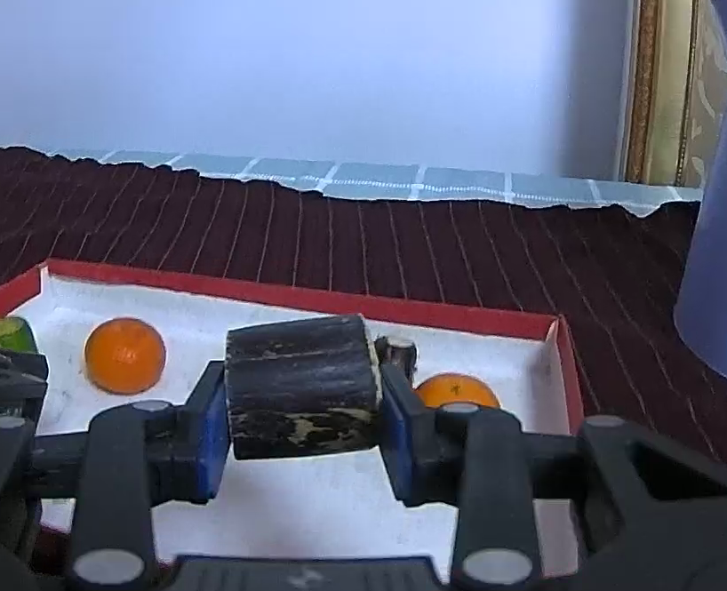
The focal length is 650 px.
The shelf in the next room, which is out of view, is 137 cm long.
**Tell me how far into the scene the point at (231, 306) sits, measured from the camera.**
37.4 cm

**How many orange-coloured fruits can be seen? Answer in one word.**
Two

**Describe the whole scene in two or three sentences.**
A gripper with dark fingers and blue pads holds a short, dark cylindrical piece above a shallow white box with a red rim. Some round fruit lies in the box, which sits on a dark striped cloth. Behind it are a light blue checked cloth, a pale wall and part of a gold-coloured frame.

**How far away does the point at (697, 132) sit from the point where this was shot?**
69.1 cm

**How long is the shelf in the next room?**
It is 137 cm long.

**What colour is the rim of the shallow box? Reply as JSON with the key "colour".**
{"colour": "red"}

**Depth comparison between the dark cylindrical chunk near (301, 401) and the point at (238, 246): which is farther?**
The point at (238, 246)

